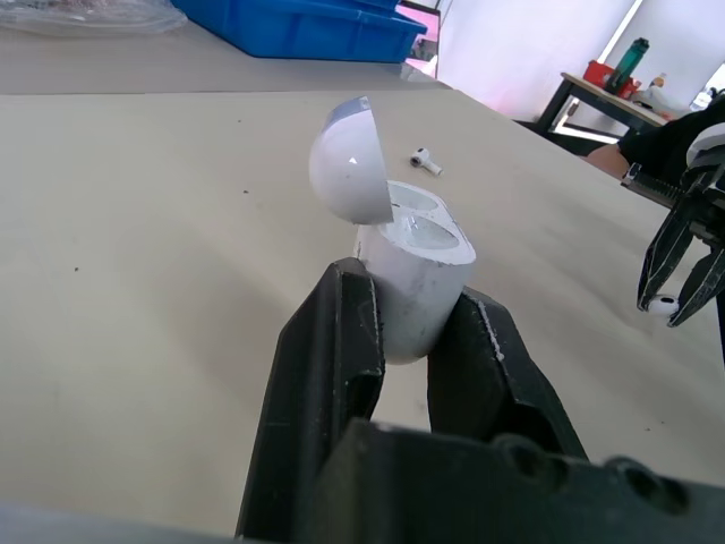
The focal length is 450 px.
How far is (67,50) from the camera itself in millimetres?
307

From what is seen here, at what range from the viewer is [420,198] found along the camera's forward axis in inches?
3.62

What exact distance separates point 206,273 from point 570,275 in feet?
0.80

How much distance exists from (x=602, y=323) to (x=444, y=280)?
0.778ft

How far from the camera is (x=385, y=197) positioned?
0.254 feet

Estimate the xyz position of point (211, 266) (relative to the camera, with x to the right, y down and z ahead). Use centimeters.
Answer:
(-6.3, -0.2, 18.6)

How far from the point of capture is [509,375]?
0.07 m

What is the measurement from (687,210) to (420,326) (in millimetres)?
248

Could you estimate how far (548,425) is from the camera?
0.06 meters

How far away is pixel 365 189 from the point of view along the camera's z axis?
76 millimetres

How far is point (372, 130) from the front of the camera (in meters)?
0.07

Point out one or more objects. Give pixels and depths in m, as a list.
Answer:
- earbud case (415,260): 0.075 m
- lid (350,171): 0.074 m

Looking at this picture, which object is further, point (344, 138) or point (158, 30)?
point (158, 30)

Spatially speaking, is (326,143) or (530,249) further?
(530,249)

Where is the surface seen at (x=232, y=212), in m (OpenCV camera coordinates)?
(-0.065, -0.029, 0.222)

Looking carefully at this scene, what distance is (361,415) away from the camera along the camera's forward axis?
6.4cm

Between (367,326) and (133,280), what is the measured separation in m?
0.13

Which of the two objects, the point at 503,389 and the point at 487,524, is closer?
the point at 487,524
